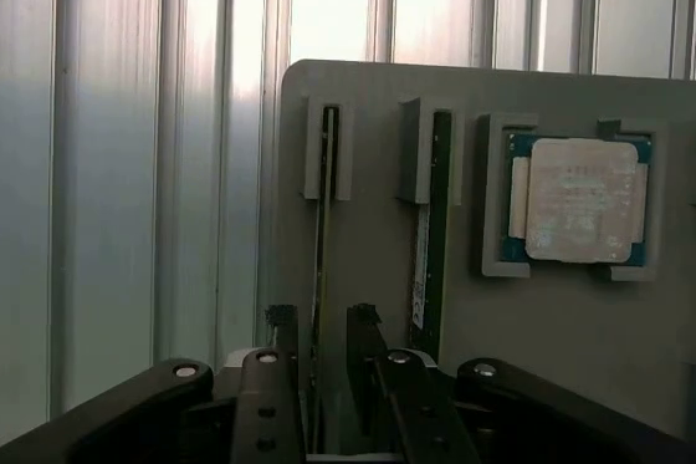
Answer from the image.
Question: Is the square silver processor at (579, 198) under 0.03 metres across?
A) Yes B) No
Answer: B) No

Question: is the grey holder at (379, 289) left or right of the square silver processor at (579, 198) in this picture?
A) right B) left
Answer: B) left

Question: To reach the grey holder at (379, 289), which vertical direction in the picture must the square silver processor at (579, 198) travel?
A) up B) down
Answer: B) down

